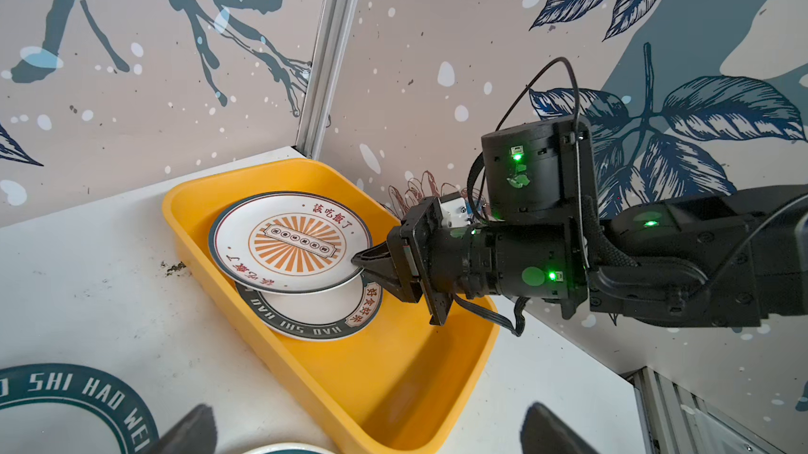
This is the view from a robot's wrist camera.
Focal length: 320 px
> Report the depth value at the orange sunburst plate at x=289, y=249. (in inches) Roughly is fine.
~15 inches.
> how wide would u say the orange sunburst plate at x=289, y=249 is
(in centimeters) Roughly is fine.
~18 centimeters.
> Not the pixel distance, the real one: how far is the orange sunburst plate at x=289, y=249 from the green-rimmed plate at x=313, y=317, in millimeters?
~78 millimeters.
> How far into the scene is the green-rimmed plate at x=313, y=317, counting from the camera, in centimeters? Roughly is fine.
~36 centimeters.
